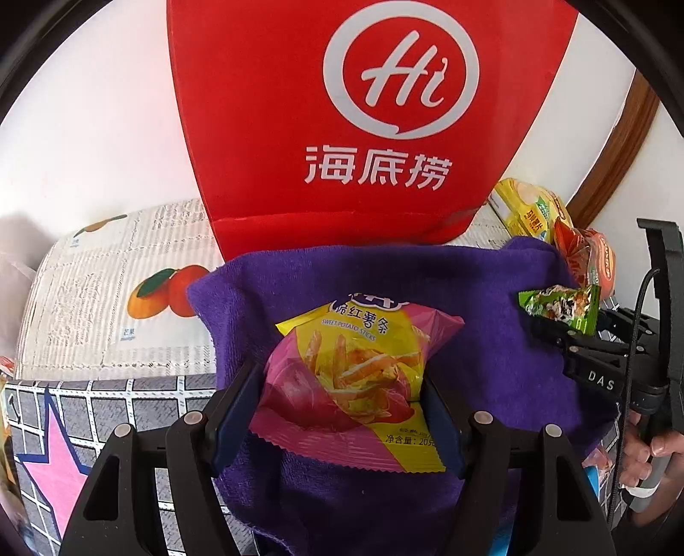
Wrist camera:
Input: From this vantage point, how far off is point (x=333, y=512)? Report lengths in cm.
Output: About 11.3 cm.
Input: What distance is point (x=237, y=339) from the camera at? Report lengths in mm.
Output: About 138 mm.
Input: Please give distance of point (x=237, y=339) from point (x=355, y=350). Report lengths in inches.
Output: About 3.0 in.
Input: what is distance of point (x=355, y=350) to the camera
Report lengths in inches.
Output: About 3.7 in.
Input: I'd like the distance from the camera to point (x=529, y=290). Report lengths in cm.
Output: About 21.4 cm.
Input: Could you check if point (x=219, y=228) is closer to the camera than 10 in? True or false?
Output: True.
